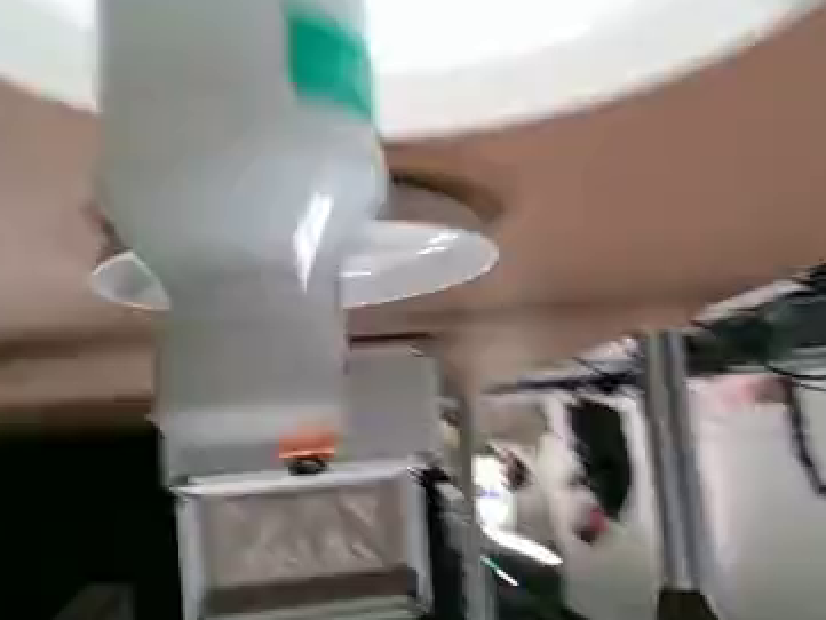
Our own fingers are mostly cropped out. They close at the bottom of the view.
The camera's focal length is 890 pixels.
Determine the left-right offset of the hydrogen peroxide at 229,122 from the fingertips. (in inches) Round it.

left: 1 in

